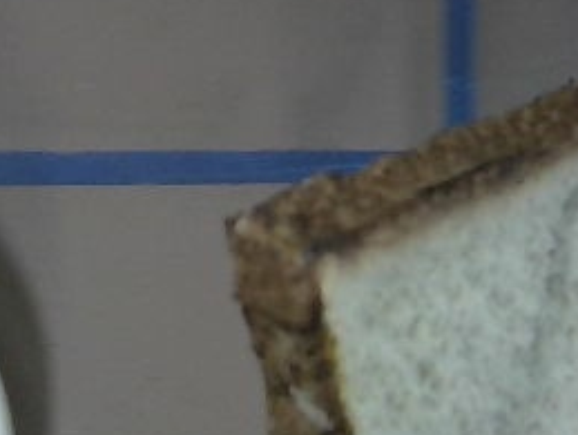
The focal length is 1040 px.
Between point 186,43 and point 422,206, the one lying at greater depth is point 186,43.
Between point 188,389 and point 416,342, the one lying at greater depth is point 188,389.
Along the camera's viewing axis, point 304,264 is 13 centimeters out.
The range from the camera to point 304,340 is 14 centimeters.
